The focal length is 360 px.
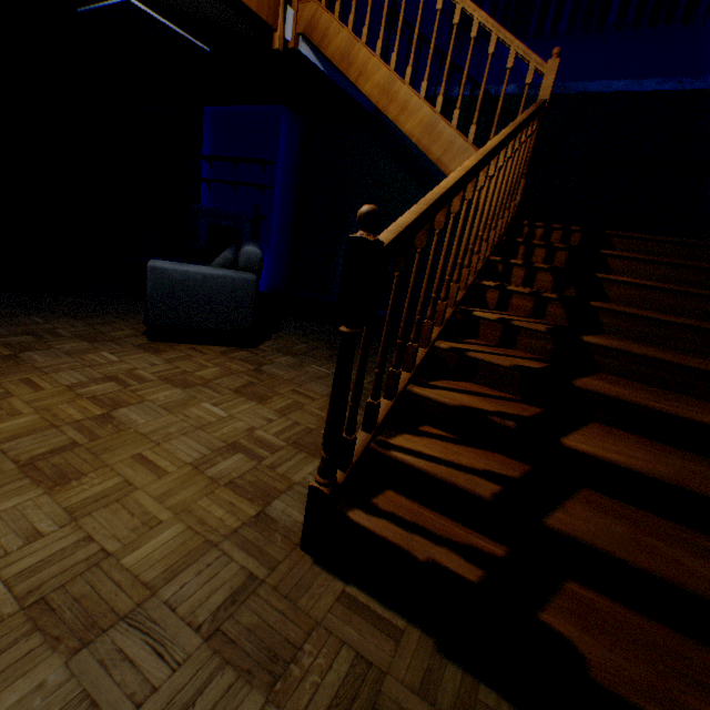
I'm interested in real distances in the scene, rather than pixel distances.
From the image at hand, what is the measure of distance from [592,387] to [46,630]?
7.48ft

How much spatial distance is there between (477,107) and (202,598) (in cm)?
407

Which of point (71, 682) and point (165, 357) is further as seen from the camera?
point (165, 357)

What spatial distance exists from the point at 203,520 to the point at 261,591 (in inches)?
16.5

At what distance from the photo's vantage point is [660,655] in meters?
1.08

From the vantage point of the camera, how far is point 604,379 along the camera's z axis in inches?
74.9

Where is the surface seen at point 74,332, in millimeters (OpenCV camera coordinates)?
(-2605, -211, 3301)

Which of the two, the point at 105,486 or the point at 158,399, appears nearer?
the point at 105,486

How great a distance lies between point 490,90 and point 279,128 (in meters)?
3.44

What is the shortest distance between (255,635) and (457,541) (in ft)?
2.53

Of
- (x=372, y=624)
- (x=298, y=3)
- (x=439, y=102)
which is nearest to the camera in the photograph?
(x=372, y=624)

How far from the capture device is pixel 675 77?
163 inches

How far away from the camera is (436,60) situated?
531cm

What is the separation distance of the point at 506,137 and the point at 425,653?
8.49 ft

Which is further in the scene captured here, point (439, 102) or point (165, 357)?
point (439, 102)

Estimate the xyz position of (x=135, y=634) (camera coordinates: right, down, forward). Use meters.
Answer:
(-0.66, 0.83, 1.06)

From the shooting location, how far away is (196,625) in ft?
3.65

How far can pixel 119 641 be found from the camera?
1036mm

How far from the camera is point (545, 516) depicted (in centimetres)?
132

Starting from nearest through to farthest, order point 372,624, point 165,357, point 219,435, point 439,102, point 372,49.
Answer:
point 372,624, point 219,435, point 165,357, point 439,102, point 372,49

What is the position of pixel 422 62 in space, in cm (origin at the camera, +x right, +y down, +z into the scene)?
(102, -446, 541)

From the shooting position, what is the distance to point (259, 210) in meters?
6.71

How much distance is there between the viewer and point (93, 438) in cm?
189
